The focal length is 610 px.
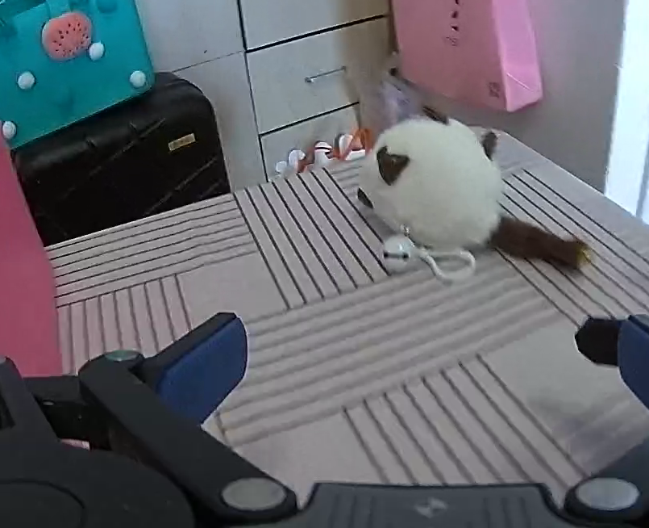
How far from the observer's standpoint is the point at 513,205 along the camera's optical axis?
1.217ft

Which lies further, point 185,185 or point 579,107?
point 185,185

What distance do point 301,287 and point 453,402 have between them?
0.366 feet

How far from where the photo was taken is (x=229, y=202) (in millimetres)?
408

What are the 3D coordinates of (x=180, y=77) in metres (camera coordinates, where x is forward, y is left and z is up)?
(1.075, 0.280, 0.340)

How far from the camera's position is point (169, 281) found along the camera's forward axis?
34.7 centimetres

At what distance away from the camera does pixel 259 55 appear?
1124 mm

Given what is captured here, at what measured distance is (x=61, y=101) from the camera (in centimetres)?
82.2

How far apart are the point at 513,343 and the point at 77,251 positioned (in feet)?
0.906

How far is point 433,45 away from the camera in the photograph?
97.0 cm

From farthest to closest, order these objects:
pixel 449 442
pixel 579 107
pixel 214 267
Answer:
pixel 579 107 → pixel 214 267 → pixel 449 442

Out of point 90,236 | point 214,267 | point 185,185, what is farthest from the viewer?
point 185,185

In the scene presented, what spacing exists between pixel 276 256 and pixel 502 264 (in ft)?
0.429

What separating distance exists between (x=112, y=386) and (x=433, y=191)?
0.813 feet

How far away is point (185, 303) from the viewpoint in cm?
33.1

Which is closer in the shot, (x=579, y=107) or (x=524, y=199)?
(x=524, y=199)

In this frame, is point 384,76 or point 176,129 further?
point 384,76

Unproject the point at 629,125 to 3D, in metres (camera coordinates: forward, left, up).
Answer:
(0.765, -0.433, 0.192)

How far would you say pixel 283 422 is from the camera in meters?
0.260

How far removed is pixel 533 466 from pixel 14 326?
22.1 cm

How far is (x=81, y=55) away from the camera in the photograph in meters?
0.801

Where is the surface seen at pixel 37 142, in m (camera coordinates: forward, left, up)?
(0.832, 0.444, 0.167)

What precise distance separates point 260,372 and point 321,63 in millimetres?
1024
